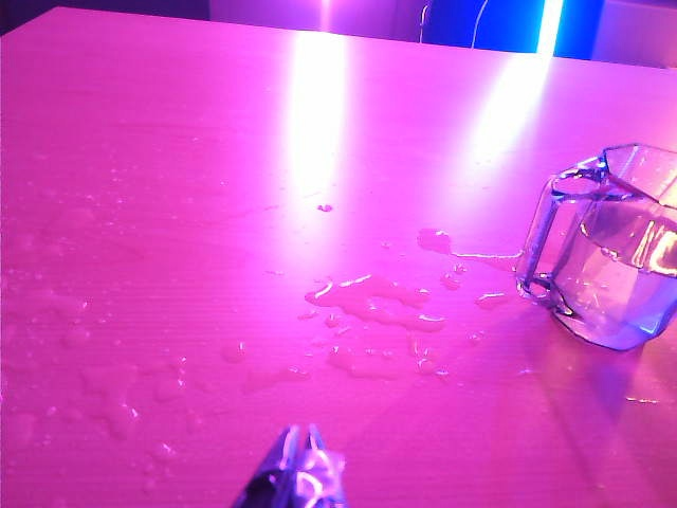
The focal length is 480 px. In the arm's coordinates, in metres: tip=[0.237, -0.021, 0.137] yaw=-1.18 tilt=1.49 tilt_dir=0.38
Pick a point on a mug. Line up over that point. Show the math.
Mug: pixel (598, 264)
Going straight down, the gripper lands: below the picture
Gap right in the picture ≈ 0.152 m
Gap up in the picture ≈ 0.164 m
Picture right, in the arm's axes = (cos(yaw), sin(yaw)) = (cos(-1.18), sin(-1.18)) = (0.381, -0.925)
Picture up, in the arm's axes = (-sin(yaw), cos(yaw)) = (0.925, 0.381)
Move = gap right * picture right + gap up * picture up = 0.152 * (0.381, -0.925) + 0.164 * (0.925, 0.381) = (0.210, -0.078) m
New position = tip + move = (0.237, -0.021) + (0.210, -0.078) = (0.447, -0.099) m
Length of the move = sqrt(0.210^2 + (-0.078)^2) = 0.224 m
Lined up already (within 0.02 m)? 0.224 >= 0.02, so no
